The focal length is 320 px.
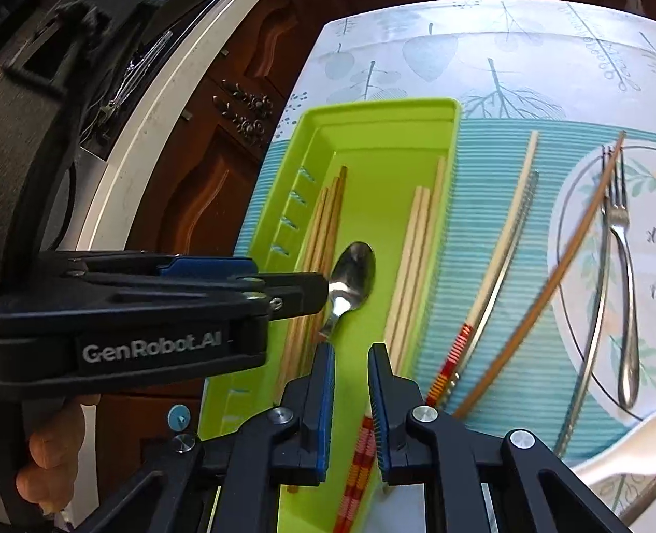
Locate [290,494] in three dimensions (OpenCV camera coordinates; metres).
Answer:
(-0.028, 0.153, 0.174)

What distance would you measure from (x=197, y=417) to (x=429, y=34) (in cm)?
52.6

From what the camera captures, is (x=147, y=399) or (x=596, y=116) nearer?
(x=596, y=116)

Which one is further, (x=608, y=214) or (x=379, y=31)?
(x=379, y=31)

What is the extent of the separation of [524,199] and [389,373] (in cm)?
14.7

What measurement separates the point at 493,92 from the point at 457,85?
32 millimetres

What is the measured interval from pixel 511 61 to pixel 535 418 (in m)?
0.281

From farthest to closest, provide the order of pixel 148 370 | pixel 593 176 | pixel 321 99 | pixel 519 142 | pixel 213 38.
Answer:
pixel 213 38, pixel 321 99, pixel 519 142, pixel 593 176, pixel 148 370

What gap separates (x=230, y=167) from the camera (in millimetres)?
411

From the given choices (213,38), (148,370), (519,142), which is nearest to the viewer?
(148,370)

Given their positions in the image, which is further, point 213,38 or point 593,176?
point 213,38

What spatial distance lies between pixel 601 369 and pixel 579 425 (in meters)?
0.033

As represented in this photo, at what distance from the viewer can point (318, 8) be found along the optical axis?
542 mm

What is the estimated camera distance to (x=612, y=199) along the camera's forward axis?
0.139 metres

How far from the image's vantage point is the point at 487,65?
214mm

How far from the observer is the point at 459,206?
0.623 feet

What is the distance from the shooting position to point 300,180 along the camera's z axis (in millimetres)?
222

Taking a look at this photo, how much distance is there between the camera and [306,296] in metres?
0.136

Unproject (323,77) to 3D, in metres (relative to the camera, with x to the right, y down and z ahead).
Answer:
(-0.008, -0.204, 0.302)

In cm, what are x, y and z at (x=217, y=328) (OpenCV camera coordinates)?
(-2.7, 1.5, 7.4)

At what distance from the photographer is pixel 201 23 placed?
1.153ft

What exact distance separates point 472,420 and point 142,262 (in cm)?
19.0

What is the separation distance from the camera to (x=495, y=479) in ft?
0.190
